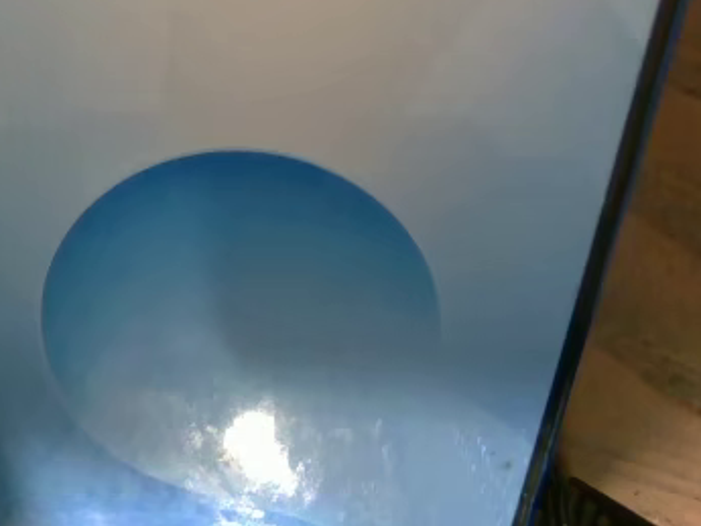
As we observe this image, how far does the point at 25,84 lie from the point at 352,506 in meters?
0.063

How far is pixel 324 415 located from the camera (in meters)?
0.079

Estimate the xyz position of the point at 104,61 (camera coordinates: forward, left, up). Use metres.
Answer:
(0.059, 0.023, 0.019)

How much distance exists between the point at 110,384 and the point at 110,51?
0.038 m

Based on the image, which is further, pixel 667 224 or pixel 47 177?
pixel 667 224

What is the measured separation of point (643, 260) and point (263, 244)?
47 millimetres

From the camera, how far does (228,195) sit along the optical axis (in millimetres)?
66

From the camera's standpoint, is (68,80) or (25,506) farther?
(25,506)

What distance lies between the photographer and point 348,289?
0.236 feet

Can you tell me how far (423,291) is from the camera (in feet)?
0.240

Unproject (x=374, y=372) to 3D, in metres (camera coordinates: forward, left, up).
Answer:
(0.077, -0.002, -0.013)

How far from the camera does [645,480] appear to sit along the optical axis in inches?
3.97

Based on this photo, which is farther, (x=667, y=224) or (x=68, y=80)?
(x=667, y=224)

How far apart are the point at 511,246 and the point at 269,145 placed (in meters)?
0.027

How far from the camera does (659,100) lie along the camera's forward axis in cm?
7.6

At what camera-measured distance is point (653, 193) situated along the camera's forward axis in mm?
81

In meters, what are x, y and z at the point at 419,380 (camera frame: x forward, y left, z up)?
(0.078, -0.008, -0.014)

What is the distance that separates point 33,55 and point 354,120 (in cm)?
3.1

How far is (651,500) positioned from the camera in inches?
4.05

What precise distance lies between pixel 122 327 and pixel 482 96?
44 millimetres

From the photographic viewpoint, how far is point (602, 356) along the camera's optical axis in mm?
90
